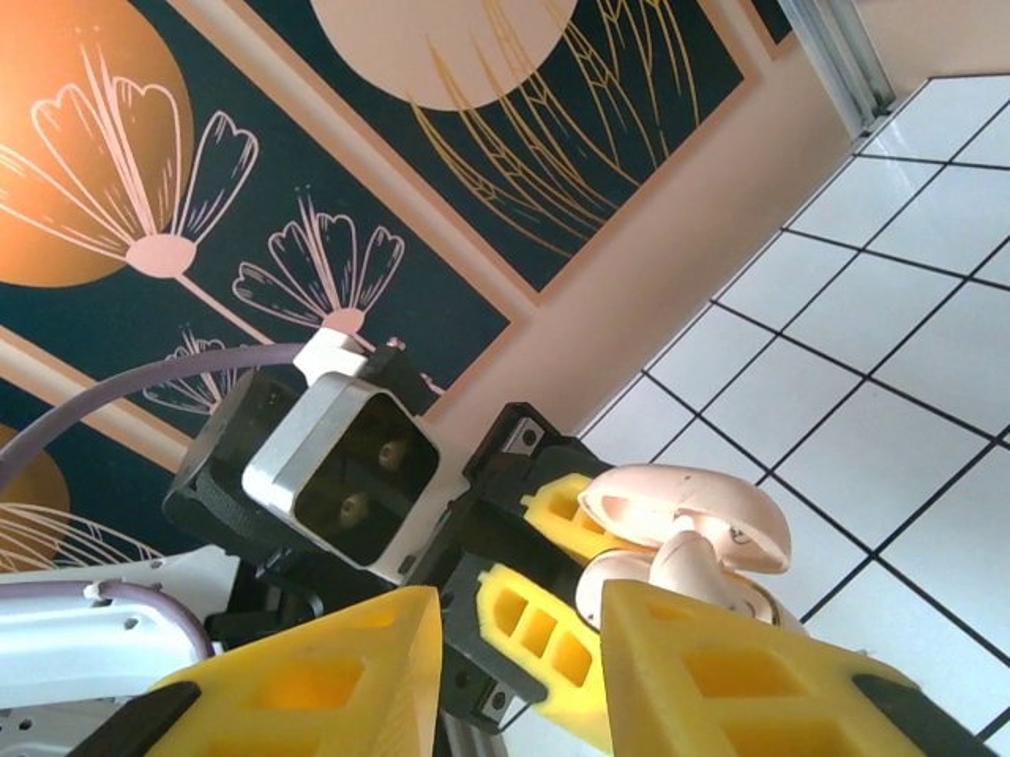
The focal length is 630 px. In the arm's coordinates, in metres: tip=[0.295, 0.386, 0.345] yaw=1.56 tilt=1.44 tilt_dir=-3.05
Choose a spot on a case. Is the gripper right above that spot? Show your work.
Case: at (696, 527)
Where the gripper would land: below the picture
Error right in the picture ≈ 0.014 m
Error up in the picture ≈ 0.041 m
Picture right, in the arm's axes = (cos(yaw), sin(yaw)) = (cos(1.56), sin(1.56)) = (0.011, 1.000)
Picture up, in the arm's axes = (-sin(yaw), cos(yaw)) = (-1.000, 0.011)
Move = error right · picture right + error up · picture up = 0.014 · (0.011, 1.000) + 0.041 · (-1.000, 0.011) = (-0.041, 0.014) m
Target = tip + move = (0.295, 0.386) + (-0.041, 0.014) = (0.254, 0.400) m
Length of the move = √((-0.041)² + 0.014²) = 0.043 m
Lined up (within 0.02 m)? 0.043 ≥ 0.02, so no
